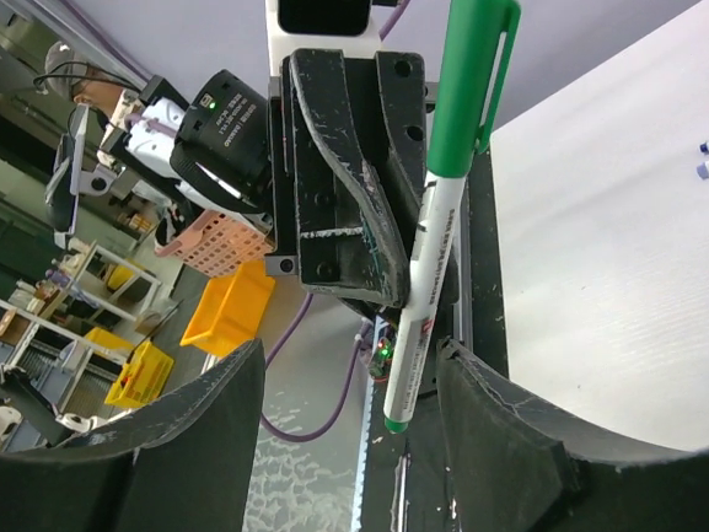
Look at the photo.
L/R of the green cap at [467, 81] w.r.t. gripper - right
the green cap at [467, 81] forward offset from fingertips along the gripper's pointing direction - 0.6 inches
